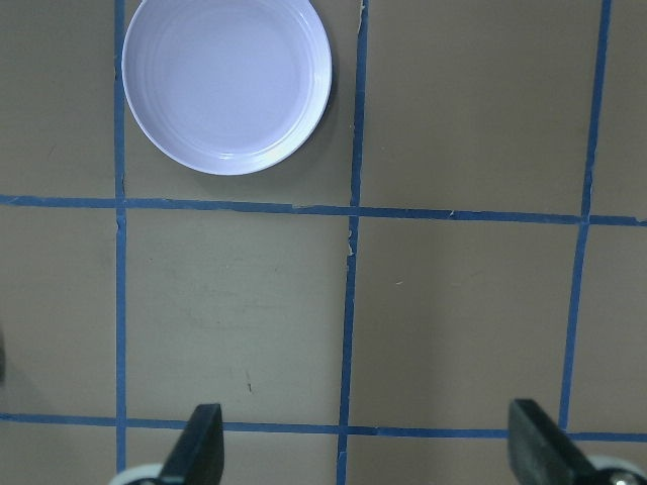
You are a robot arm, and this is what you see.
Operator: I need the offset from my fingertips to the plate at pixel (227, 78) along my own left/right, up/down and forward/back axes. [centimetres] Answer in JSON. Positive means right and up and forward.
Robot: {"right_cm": -11.4, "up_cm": 18.8, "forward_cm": 33.4}
